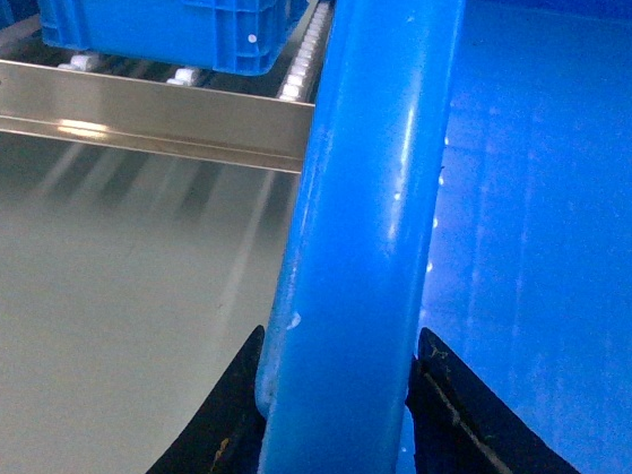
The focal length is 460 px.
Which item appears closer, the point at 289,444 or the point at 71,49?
the point at 289,444

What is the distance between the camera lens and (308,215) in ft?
0.224

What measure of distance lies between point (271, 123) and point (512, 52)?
33.8 centimetres

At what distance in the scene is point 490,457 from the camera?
2.44 inches

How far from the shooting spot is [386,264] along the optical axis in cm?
6.7

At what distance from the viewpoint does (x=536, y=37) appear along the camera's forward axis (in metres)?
0.248

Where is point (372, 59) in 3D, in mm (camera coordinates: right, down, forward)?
(9, -28, 72)

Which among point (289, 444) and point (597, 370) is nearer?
point (289, 444)

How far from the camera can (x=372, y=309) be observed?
0.066m

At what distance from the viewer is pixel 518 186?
0.223 metres

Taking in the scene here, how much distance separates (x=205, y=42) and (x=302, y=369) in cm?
58.3

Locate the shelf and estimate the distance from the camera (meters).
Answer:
[130,110], 0.550 meters

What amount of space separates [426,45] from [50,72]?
583 mm

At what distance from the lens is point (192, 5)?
1.743 feet

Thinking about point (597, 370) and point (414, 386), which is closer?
point (414, 386)

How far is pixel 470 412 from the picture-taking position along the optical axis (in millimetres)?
67

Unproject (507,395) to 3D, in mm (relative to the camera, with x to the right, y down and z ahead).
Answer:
(84, 70, 198)
